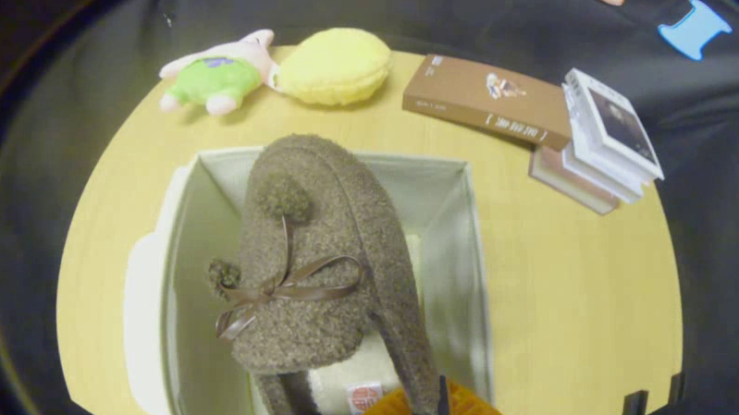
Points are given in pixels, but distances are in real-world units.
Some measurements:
- What's the length of the vector from point x=606, y=102 to point x=213, y=338?
- 72.5 centimetres
- What's the length of the vector from point x=344, y=77 to point x=370, y=73?
- 3.7 centimetres
- What's the length of the vector from point x=600, y=316 to point x=587, y=302?
- 3.9 centimetres
- Need to know the nearer one: point x=606, y=102 or point x=213, y=338.
- point x=213, y=338
